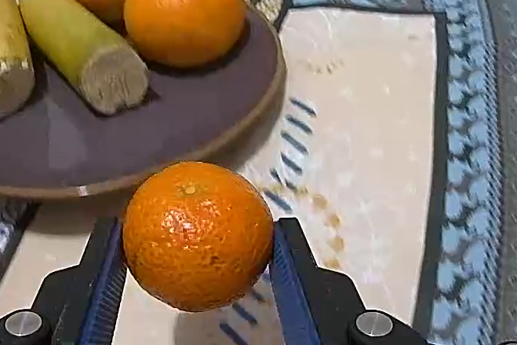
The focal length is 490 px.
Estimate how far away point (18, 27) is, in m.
0.250
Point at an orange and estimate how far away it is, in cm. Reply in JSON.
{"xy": [198, 236], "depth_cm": 10.7}
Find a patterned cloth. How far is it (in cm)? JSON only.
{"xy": [365, 114], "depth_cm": 21.6}
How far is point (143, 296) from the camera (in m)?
0.178
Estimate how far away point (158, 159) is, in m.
0.205
